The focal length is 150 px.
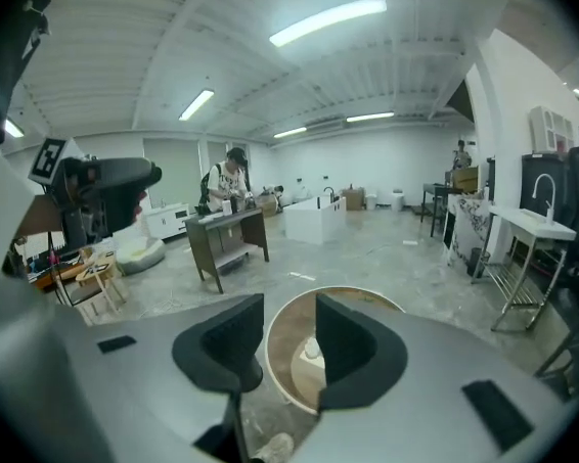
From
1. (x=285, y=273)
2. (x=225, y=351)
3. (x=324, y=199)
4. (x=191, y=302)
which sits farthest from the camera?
(x=324, y=199)

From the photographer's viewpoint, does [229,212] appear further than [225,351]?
Yes

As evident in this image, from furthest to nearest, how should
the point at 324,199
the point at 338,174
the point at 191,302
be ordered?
1. the point at 338,174
2. the point at 324,199
3. the point at 191,302

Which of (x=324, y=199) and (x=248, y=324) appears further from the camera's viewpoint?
(x=324, y=199)

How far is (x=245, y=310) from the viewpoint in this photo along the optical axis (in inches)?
3.43

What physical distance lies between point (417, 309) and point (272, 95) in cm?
386.9

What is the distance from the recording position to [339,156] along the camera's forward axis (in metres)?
4.44

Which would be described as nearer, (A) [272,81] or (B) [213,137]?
(A) [272,81]

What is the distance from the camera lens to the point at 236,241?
2.04 m

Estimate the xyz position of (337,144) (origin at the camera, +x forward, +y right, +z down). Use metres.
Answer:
(4.330, 1.524, -2.737)

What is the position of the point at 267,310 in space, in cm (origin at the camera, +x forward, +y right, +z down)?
(120.2, -17.9, 65.5)

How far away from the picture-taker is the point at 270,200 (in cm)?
441.2

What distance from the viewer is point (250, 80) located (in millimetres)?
1846

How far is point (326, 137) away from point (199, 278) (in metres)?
5.10

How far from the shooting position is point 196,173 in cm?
359.1

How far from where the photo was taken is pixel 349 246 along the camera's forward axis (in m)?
2.14

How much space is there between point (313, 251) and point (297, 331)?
1.47 meters

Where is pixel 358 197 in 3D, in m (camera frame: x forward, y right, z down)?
(4.176, 2.005, -0.960)

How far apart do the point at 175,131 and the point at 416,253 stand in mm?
5378

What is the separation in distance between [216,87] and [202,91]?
0.53 m

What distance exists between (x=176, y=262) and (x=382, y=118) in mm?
5735

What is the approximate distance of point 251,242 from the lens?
204.8 cm

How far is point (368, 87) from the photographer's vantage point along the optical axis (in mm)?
2117
